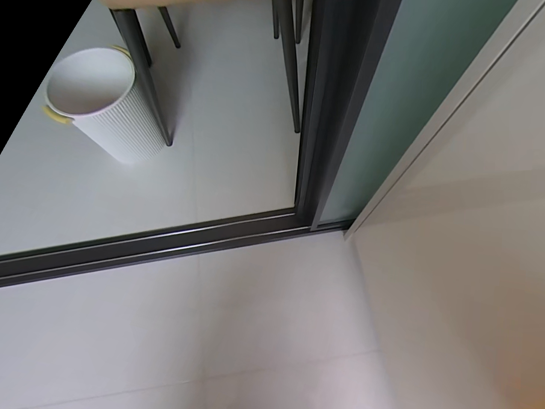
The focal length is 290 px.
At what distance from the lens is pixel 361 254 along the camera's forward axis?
2.168 feet

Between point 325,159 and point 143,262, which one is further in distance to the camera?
point 143,262

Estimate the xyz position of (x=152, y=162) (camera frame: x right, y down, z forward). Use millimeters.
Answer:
(-409, -142, 968)

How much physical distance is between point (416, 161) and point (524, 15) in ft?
0.62

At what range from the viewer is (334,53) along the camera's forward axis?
312mm

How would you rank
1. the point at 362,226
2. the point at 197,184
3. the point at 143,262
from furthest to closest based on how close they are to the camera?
the point at 197,184 → the point at 143,262 → the point at 362,226

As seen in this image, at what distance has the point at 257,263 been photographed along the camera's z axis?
0.83 metres

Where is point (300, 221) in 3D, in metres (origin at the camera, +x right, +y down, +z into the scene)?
(0.083, 0.049, 0.831)

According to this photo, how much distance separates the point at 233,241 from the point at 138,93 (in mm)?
473

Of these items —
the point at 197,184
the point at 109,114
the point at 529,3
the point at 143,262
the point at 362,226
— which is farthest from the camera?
the point at 197,184

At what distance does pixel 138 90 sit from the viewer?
74.2 centimetres

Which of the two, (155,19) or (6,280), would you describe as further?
(155,19)

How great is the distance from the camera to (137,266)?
0.80m

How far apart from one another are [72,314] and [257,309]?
1.849ft

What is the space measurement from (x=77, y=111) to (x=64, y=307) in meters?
0.57

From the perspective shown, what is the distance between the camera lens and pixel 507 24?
0.703 feet

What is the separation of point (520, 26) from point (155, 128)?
34.31 inches

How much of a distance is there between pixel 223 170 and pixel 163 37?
0.54 m

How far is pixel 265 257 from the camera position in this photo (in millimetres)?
834

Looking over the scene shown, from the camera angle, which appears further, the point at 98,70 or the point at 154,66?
the point at 154,66

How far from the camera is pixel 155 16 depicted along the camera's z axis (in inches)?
39.73

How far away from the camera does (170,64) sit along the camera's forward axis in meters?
1.12

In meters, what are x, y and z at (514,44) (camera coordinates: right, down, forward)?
(0.182, -0.120, 0.215)
